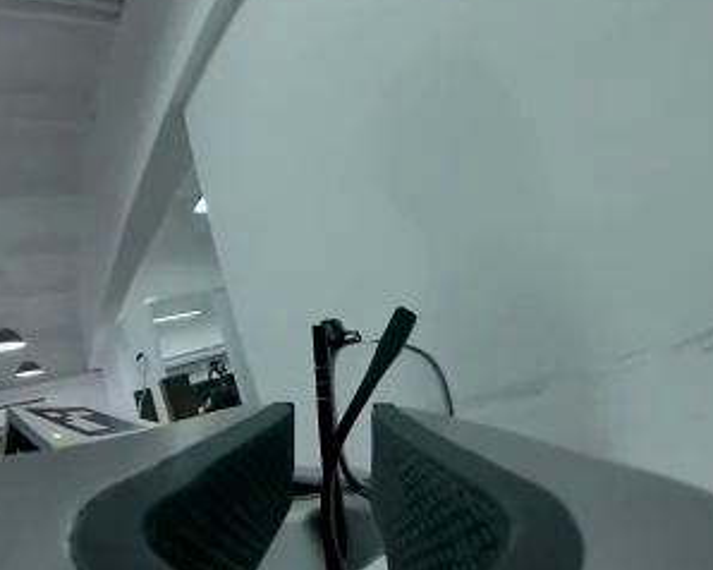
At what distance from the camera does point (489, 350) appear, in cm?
Depth: 51.3 cm.
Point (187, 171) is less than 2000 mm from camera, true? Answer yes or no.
Yes.
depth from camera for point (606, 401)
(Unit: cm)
Looks like 40.7 cm.
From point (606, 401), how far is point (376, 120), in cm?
Somewhere around 53.5 cm.
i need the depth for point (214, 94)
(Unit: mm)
I'd estimate 953 mm.
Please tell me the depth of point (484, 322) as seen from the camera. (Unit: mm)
The depth is 510 mm.
